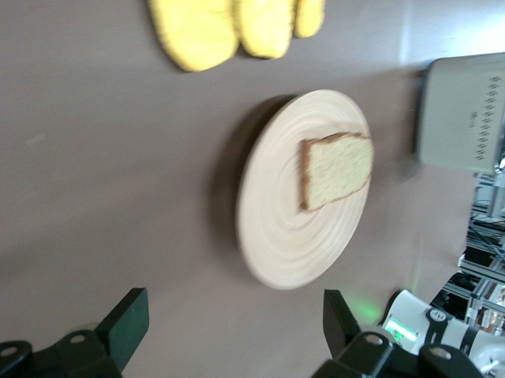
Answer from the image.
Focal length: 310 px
Tool tip moves 200 mm along its heading. Still short of the plate at 276,228 afterwards?
yes
Is the plate at 276,228 sitting left or right of the fingertips?
right
